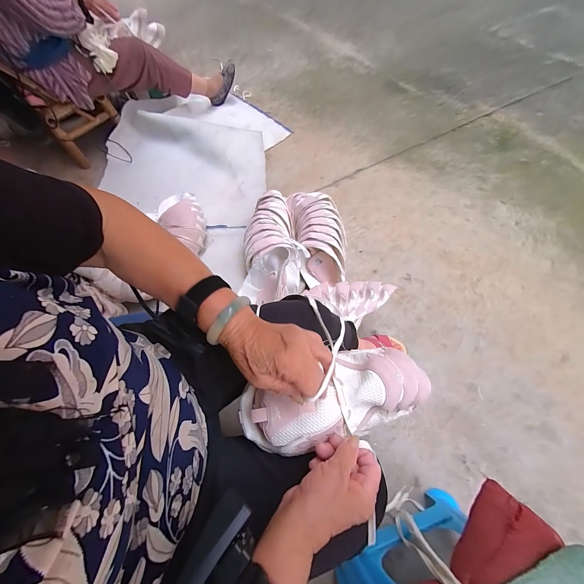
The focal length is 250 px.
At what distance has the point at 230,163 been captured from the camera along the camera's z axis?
1.07 m

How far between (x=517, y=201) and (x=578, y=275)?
1.134 feet

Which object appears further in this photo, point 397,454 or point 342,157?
point 342,157

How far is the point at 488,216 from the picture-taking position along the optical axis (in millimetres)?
971

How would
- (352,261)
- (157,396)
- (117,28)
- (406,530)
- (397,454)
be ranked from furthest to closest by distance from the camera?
1. (117,28)
2. (352,261)
3. (397,454)
4. (406,530)
5. (157,396)

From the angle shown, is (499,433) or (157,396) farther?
(499,433)

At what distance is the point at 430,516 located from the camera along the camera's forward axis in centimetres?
50.0

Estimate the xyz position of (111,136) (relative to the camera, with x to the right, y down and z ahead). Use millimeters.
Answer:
(-837, -719, 1150)

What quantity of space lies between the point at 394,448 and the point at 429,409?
144 millimetres

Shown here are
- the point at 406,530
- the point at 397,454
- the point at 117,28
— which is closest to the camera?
the point at 406,530

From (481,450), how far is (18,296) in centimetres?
90.1

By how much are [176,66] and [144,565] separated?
5.252 feet

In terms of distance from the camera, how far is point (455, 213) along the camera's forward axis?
97.4 cm

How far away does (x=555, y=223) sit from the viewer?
3.144ft

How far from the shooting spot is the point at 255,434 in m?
0.33

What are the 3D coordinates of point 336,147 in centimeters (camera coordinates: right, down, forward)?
(21.2, -68.4, 117.5)

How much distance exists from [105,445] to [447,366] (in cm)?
80.4

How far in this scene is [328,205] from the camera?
2.711 ft

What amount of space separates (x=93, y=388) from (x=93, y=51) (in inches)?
53.30

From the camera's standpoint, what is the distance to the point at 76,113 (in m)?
1.07

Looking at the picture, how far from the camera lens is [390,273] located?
0.87 meters

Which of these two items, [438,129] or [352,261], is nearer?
[352,261]

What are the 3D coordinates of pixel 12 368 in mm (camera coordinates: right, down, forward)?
(-175, 48, 155)
